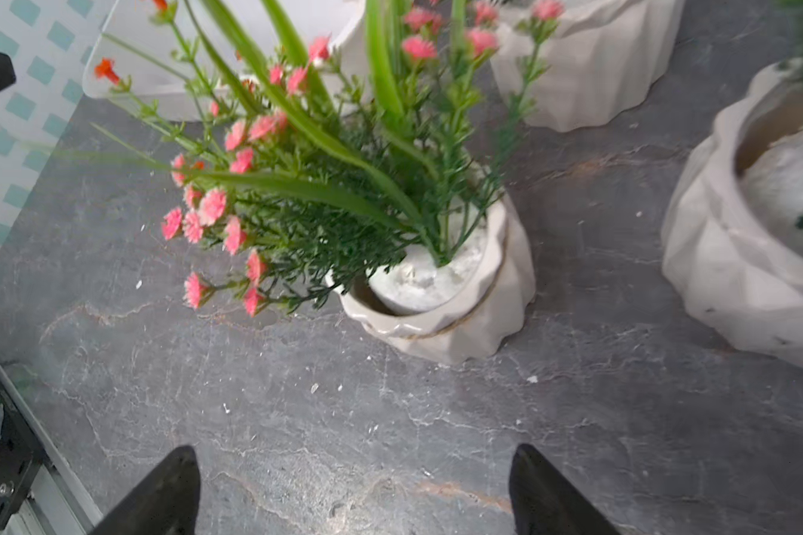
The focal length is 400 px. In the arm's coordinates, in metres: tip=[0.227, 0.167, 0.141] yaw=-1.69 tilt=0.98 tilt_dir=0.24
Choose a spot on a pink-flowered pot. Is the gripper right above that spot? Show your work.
Pink-flowered pot: pixel (444, 298)
Where the gripper would land: (479, 463)
Gap right in the image ≈ 0.006 m (as if seen from straight overhead; perspective puts the point's pixel left of the landing spot)
Gap up in the image ≈ 0.060 m
Image right, in the arm's axes = (cos(yaw), sin(yaw)) = (cos(-1.69), sin(-1.69)) = (-0.119, -0.993)
Image up, in the arm's axes = (-sin(yaw), cos(yaw)) = (0.993, -0.119)
Move = gap right × image right + gap up × image up = 0.006 × (-0.119, -0.993) + 0.060 × (0.993, -0.119) = (0.059, -0.013) m
Goal = tip + move = (0.227, 0.167) + (0.059, -0.013) = (0.286, 0.154) m
Length of the move = √(0.059² + (-0.013)²) = 0.060 m
Lined up (within 0.02 m)? 0.060 ≥ 0.02, so no
